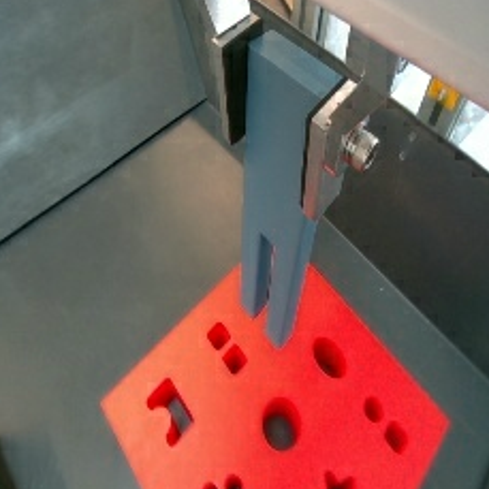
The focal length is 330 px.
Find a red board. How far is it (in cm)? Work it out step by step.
Pixel: (199, 417)
Edge pixels: (120, 384), (415, 384)
Size in the image = 415 − 120 = 295 px
Physical size ≈ 28.0 cm
Distance = focal length × physical size ÷ size in the image = 330 × 28.0 ÷ 295 = 31.3 cm
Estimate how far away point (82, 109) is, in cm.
46.8
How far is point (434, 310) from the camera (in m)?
0.399
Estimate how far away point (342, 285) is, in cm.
42.4
